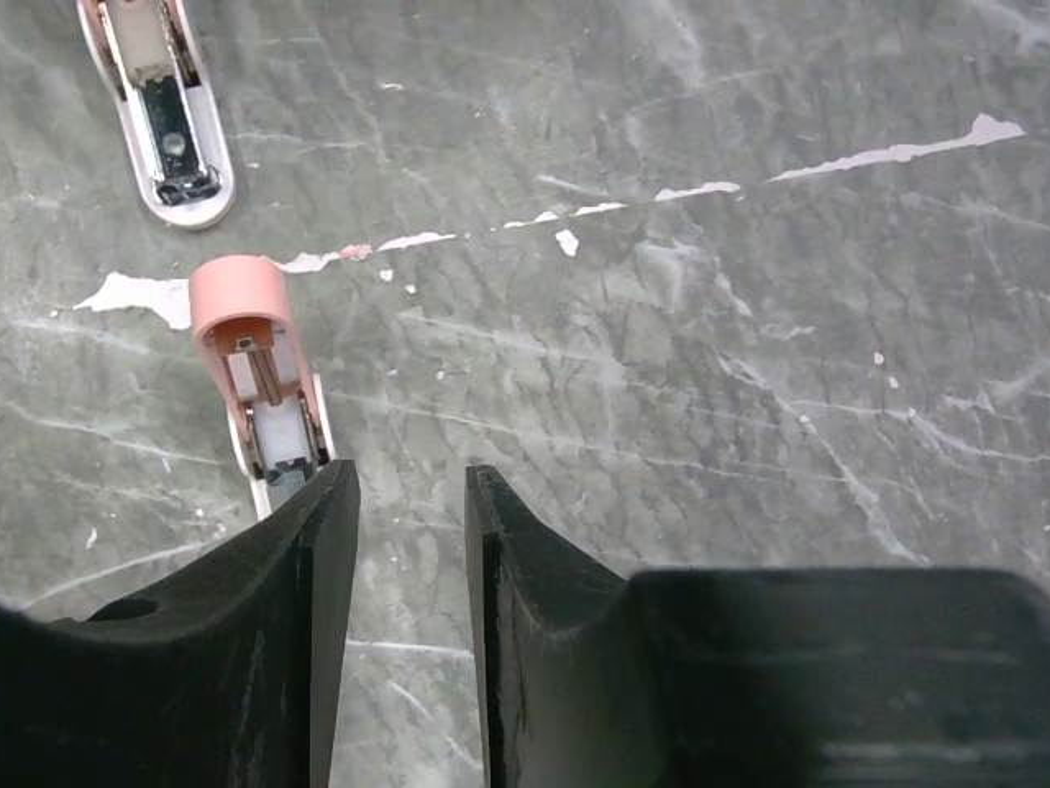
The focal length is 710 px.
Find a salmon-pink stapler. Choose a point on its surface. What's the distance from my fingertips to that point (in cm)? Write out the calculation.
Where the fingertips would meet: at (410, 480), depth ~ 14.9 cm
Salmon-pink stapler: at (238, 296), depth ~ 15.2 cm
Ahead = object depth - fingertip depth = 15.2 - 14.9 = 0.3 cm
Right of the fingertips ~ -3.7 cm
Down from the fingertips ~ -3.9 cm
Distance = sqrt(ahead**2 + right**2 + down**2) = sqrt(0.3**2 + (-3.7)**2 + (-3.9)**2) = 5.4 cm
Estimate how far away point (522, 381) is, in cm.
23.3
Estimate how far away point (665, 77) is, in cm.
23.5
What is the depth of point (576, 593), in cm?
7.8
